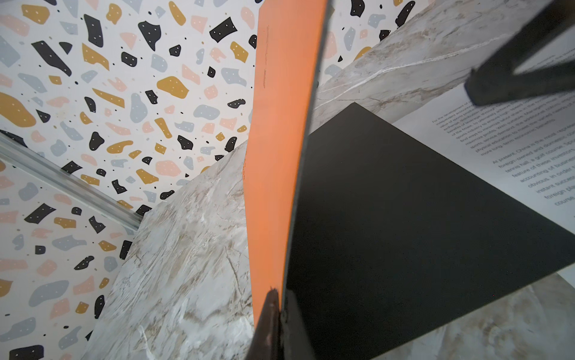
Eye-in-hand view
Prompt: how far away is the surface at (472, 137) from the surface at (358, 226)
Round it. Write numbers in words.
Response: Fifteen centimetres

Prompt: How far away does the surface at (432, 243) sit from the point where this was shot? Round it. Write numbers in words.
Response: Seventeen centimetres

Prompt: Report the depth value at the surface at (212, 142). Round it. Write numbers in words.
Response: Fifty-four centimetres

Prompt: How far from the camera would you say the surface at (204, 215) is? Round it. Write numbers in words.
Response: Forty-one centimetres

